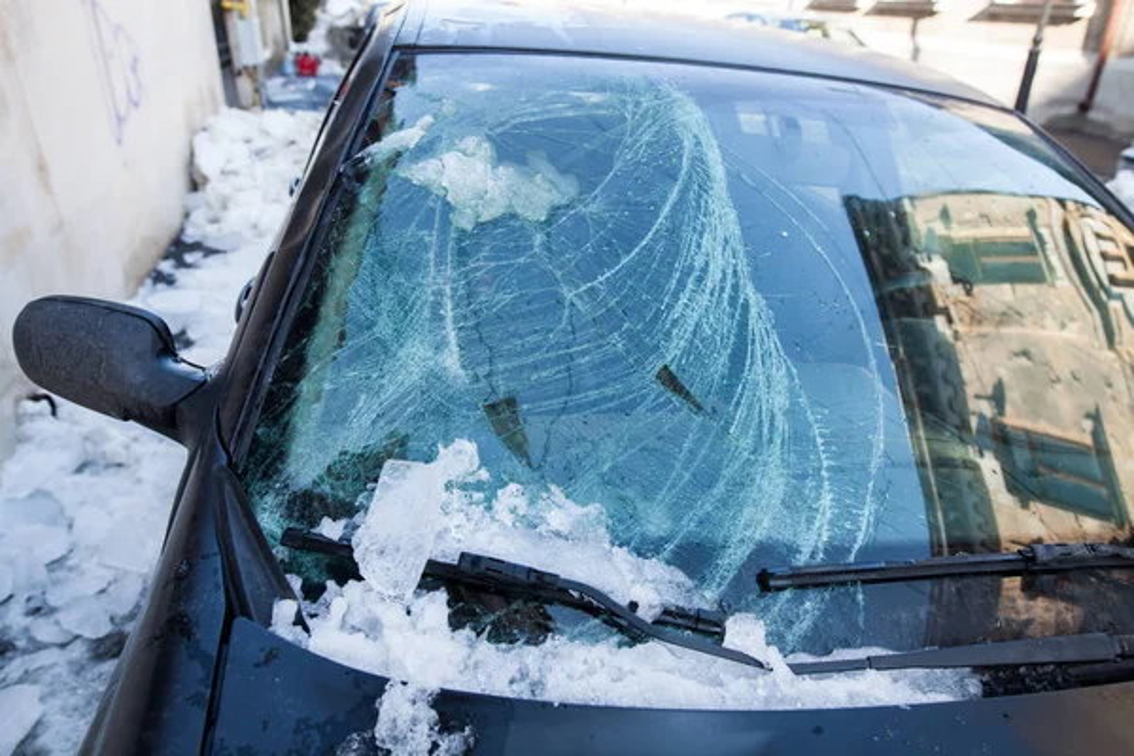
> Which is more close to camera, the windshield wiper blade at (556, 592) or the car side mirror at (106, 360)?
windshield wiper blade
> Looking at this photo, what's the depth of pixel (331, 284) (m)? Digits only.
1.69
> Tell me the distance from the camera to pixel (588, 535). (Unit: m) Digits only.
1.47
> How far away does pixel (458, 566) sit from the point where this was shot (m)? Digits only.
1.42
